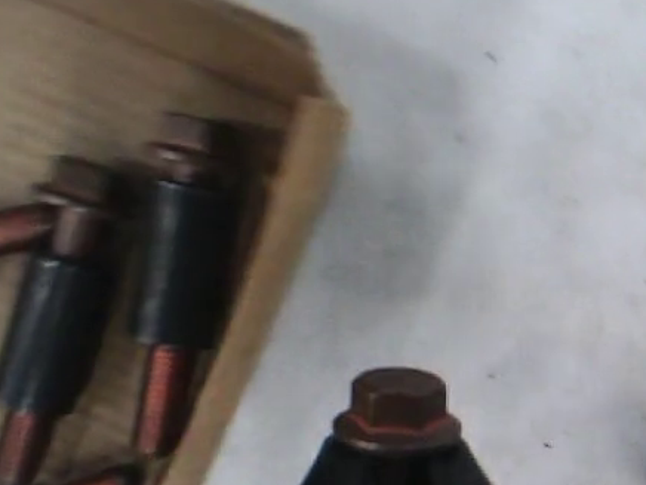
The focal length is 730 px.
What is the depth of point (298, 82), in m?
0.134
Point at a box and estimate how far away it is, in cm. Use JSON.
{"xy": [45, 58], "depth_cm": 15.8}
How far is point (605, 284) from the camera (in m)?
0.160
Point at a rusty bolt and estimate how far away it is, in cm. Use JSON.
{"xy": [397, 416], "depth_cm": 11.2}
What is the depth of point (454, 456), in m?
0.105
